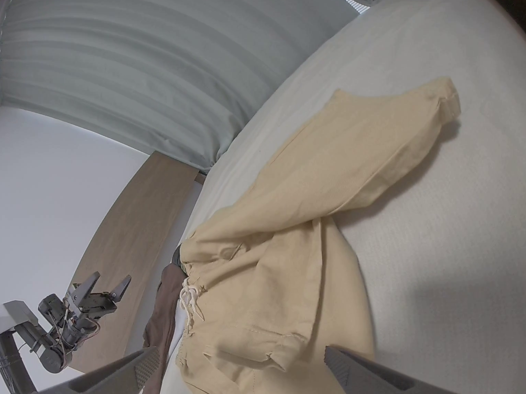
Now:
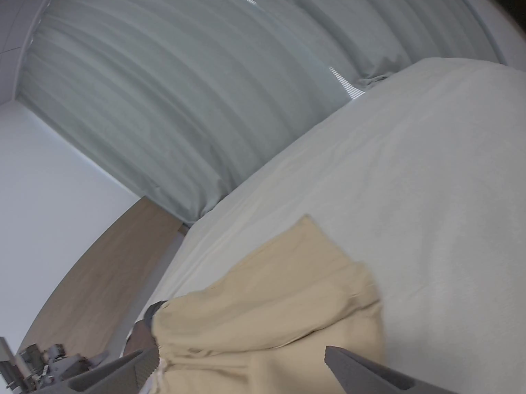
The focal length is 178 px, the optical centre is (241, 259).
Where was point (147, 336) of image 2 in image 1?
[176, 273]
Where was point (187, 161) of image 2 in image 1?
[192, 103]
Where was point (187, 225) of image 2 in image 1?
[204, 172]
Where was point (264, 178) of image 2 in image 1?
[280, 97]
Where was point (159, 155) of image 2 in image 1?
[161, 104]
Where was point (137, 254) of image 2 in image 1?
[158, 208]
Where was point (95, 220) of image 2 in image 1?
[109, 184]
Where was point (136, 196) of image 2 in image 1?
[146, 154]
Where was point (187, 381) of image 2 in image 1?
[223, 297]
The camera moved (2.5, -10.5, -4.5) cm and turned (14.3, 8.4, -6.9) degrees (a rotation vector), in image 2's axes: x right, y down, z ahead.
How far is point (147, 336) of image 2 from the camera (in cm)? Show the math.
Match in image 1: (176, 273)
Lens distortion: too large to triangulate
Depth ≈ 48.3 cm
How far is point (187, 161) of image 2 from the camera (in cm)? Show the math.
Match in image 1: (192, 103)
Lens distortion: too large to triangulate
Depth ≈ 106.8 cm
